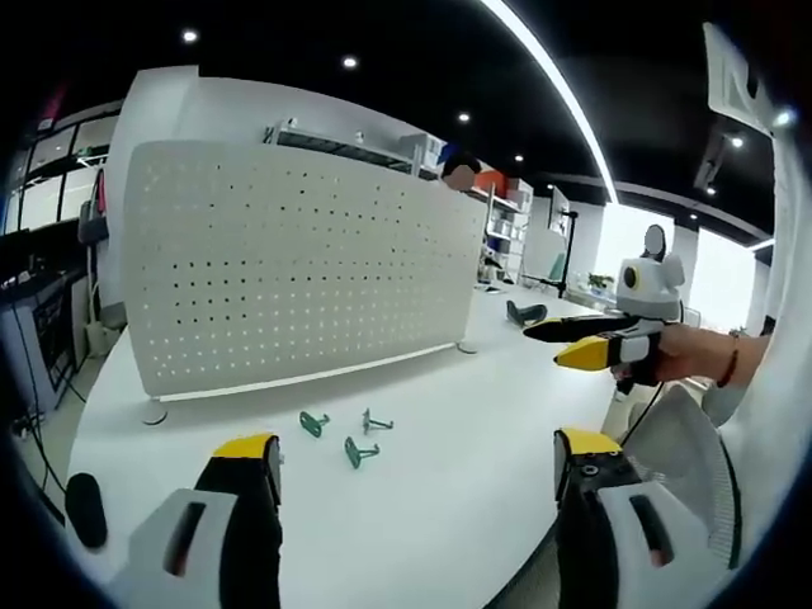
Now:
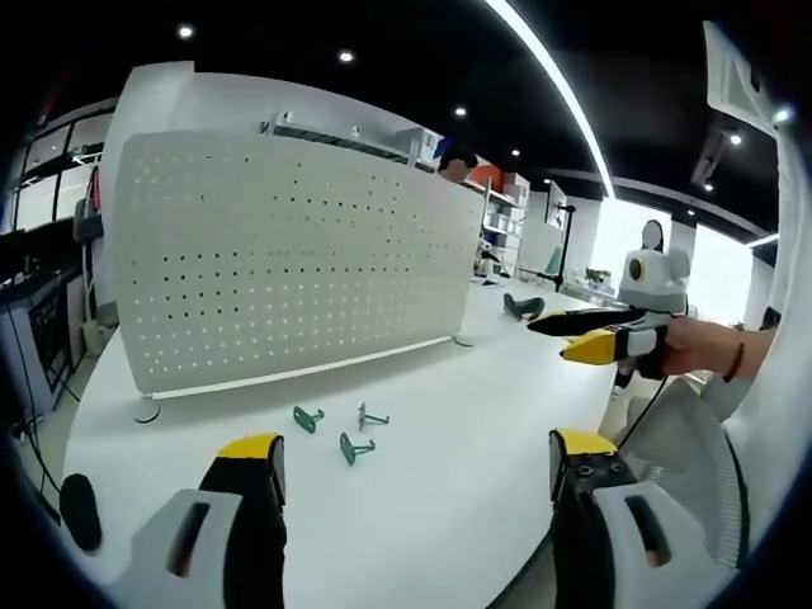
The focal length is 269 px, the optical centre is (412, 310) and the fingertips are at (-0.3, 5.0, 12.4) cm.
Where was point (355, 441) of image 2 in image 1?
[360, 445]
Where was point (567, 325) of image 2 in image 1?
[563, 332]
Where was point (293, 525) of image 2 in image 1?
[290, 527]
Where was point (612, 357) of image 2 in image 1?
[605, 363]
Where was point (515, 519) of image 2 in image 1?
[516, 524]
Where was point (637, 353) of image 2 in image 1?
[630, 359]
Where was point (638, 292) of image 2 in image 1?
[633, 300]
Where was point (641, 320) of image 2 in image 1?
[634, 327]
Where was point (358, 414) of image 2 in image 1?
[362, 419]
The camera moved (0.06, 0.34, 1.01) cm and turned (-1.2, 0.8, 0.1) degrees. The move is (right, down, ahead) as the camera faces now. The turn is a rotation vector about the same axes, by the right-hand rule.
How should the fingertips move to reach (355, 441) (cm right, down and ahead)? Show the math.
Match in image 1: (360, 445)
Lens distortion: small
Without the rotation = (360, 445) rotated by (1.2, -0.8, -0.1) degrees = (357, 438)
Disparity in y = 438 - 441 = -3 px, too small to triangulate
Estimated depth: about 30.5 cm
Right of the camera: about -7.2 cm
Down from the camera: about 16.5 cm
Offset = (right, down, depth) - fingertips = (-7.2, 16.5, 30.5) - (-0.3, 5.0, 12.4) = (-6.9, 11.5, 18.1) cm
If I closed now, would that point be between the fingertips? no
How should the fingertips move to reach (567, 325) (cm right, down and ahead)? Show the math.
Match in image 1: (563, 332)
Lens distortion: too large to triangulate
Estimated depth: about 24.1 cm
Right of the camera: about 15.8 cm
Down from the camera: about 1.5 cm
Offset = (right, down, depth) - fingertips = (15.8, 1.5, 24.1) - (-0.3, 5.0, 12.4) = (16.1, -3.5, 11.7) cm
If I closed now, would that point be between the fingertips? no
